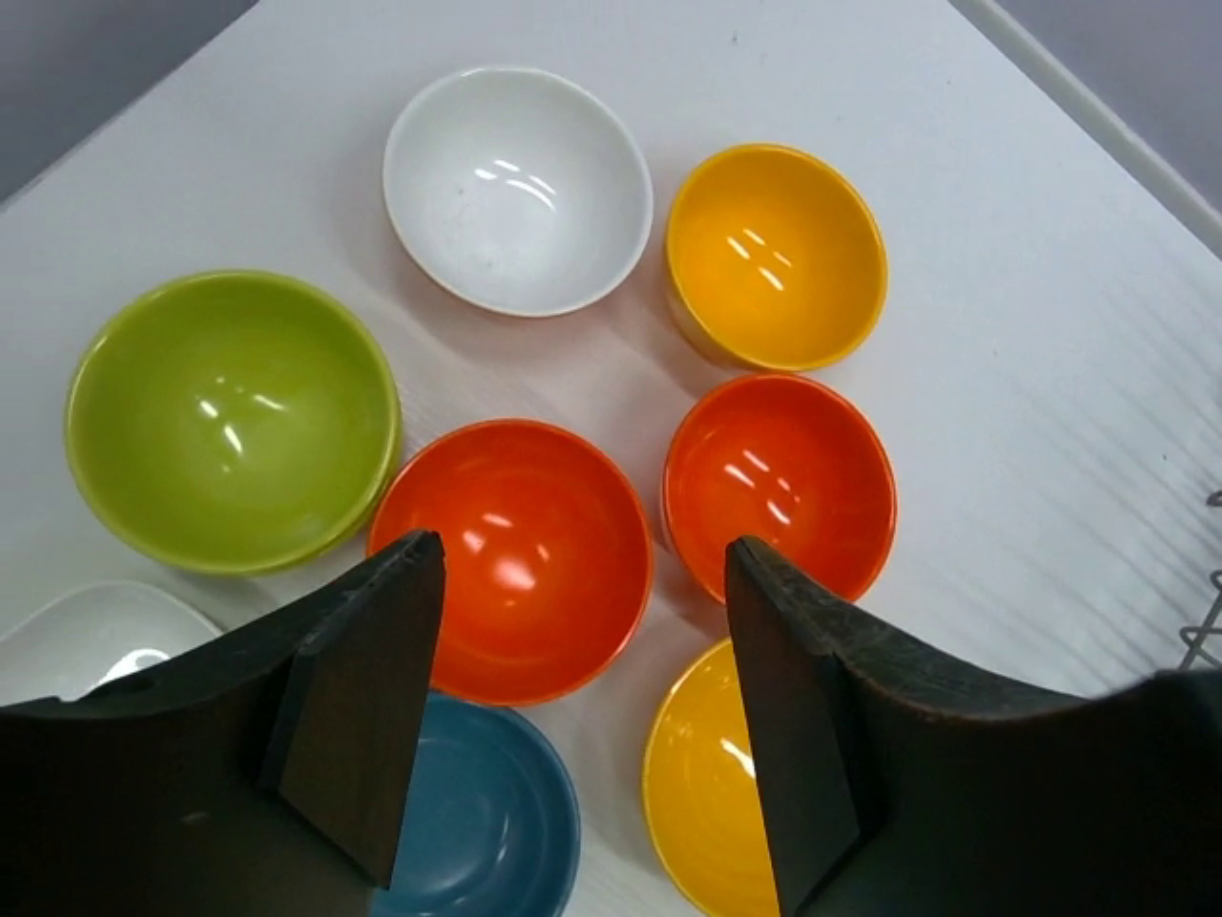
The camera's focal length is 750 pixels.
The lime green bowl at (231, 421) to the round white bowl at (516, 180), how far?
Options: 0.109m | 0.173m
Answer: 0.173m
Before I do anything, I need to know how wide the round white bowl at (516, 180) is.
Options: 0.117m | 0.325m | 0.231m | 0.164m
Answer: 0.117m
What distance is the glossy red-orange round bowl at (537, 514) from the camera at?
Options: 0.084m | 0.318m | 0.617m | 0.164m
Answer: 0.318m
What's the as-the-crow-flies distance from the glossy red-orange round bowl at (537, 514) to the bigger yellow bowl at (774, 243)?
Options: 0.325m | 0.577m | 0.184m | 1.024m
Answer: 0.184m
